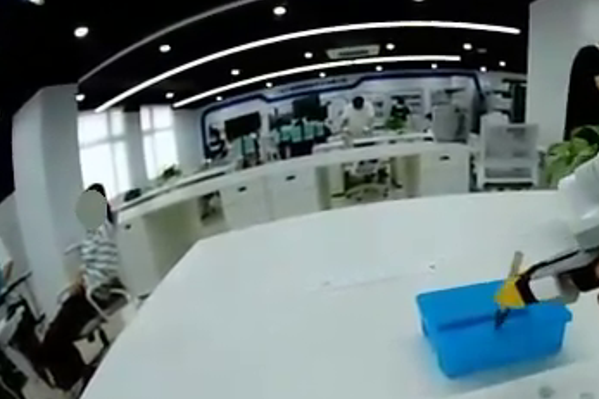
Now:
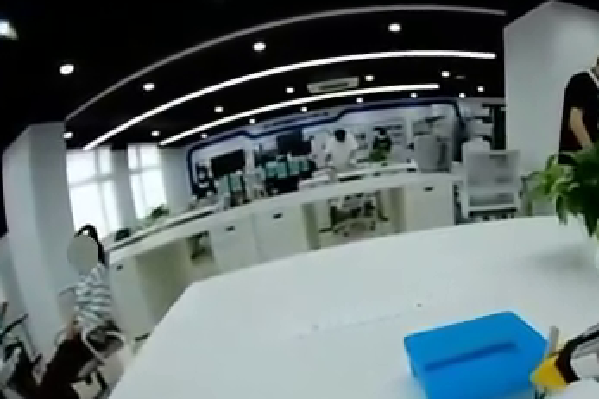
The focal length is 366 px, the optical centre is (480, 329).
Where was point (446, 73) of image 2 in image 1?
[468, 45]
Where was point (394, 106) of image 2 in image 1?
[413, 76]
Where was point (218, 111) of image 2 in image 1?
[234, 74]
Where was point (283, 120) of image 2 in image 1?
[301, 84]
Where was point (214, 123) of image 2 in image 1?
[230, 86]
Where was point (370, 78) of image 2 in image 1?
[391, 47]
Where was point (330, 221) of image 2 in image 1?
[343, 187]
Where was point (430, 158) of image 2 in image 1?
[448, 128]
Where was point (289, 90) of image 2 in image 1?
[307, 55]
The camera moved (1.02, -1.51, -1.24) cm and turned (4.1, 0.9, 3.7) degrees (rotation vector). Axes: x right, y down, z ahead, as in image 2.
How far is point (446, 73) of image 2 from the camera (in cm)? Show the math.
Same point in image 1: (468, 45)
Lens distortion: too large to triangulate
Depth by eye ≈ 466.9 cm
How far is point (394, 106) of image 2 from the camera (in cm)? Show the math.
Same point in image 1: (413, 76)
Lens distortion: too large to triangulate
Depth by eye ≈ 483.1 cm
